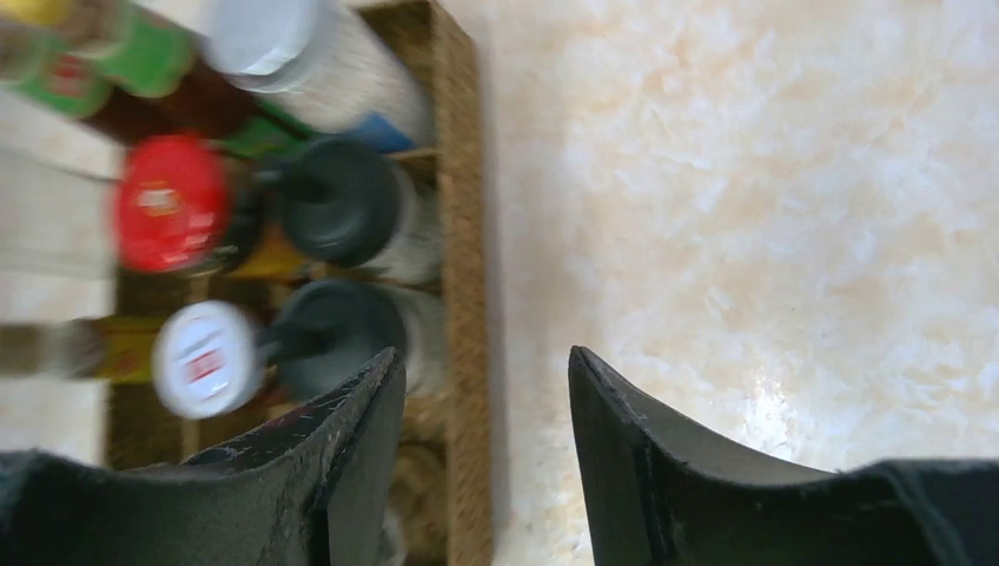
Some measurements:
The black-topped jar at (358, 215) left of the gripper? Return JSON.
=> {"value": true}
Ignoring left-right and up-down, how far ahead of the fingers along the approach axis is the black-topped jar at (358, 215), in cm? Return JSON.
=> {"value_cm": 10.0}
